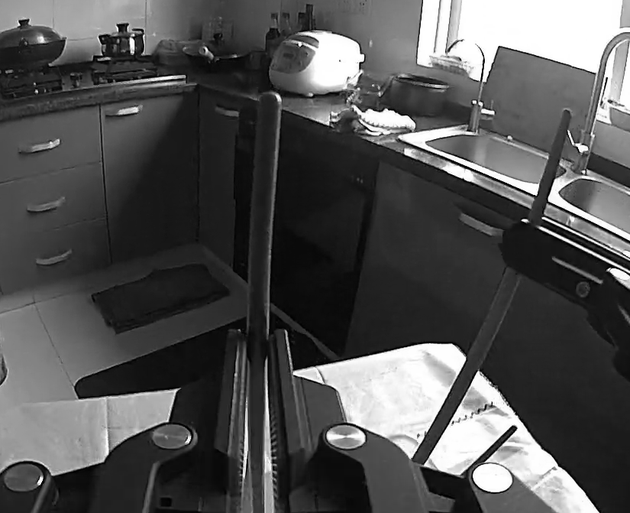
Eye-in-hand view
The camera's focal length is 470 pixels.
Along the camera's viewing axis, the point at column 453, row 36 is 5 feet out.
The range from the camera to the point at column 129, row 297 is 6 feet.
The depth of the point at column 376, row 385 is 2 feet.
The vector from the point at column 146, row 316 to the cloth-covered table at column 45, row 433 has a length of 4 feet.
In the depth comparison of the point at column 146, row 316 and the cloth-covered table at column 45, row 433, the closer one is the cloth-covered table at column 45, row 433.
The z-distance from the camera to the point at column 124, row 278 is 6 feet.
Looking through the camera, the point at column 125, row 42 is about 5 feet away.
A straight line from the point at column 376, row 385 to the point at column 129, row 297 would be 5 feet long.
